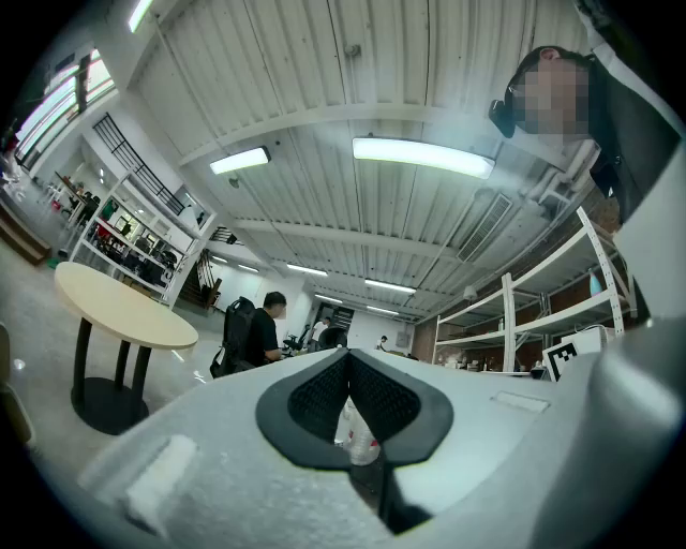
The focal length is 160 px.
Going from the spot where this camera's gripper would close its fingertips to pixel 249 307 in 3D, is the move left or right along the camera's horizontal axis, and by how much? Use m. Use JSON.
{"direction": "left", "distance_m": 0.863}

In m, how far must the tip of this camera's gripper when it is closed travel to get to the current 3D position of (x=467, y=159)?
1.580

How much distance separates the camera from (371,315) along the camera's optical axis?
5.693 meters

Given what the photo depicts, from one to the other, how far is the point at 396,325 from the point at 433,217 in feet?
14.908

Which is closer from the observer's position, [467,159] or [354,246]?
[467,159]

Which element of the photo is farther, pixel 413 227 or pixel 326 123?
pixel 413 227

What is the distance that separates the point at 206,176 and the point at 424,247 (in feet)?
14.564

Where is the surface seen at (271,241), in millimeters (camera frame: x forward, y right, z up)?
(4166, -2016, 760)

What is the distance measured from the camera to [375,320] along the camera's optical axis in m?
5.616

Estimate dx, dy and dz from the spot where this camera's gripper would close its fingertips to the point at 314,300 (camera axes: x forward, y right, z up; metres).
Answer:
(5.808, -1.159, -1.120)

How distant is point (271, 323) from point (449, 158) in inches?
83.48

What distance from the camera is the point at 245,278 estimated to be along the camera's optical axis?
526.5 centimetres

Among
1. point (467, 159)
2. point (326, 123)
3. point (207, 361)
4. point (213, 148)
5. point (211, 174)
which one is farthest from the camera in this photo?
point (211, 174)

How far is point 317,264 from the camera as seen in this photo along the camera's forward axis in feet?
15.507

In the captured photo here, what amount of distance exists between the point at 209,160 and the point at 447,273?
16.721 ft

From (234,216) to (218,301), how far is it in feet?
11.227

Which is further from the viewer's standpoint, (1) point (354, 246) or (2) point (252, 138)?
(1) point (354, 246)

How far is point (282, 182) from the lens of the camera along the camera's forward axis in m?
2.259

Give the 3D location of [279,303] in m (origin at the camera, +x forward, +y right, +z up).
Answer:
(1.542, -0.667, -0.349)

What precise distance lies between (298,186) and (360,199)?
978 millimetres

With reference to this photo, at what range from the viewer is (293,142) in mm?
1597

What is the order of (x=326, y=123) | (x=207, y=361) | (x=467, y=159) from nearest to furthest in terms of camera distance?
(x=467, y=159)
(x=326, y=123)
(x=207, y=361)

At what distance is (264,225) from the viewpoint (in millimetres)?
3337

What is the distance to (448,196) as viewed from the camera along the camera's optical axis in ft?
5.430

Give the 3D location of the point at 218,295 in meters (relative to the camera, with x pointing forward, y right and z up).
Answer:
(5.021, -4.690, -0.959)

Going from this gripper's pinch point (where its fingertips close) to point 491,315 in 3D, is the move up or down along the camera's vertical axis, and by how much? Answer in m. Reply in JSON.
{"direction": "down", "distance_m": 0.646}

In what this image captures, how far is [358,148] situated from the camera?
120.0cm
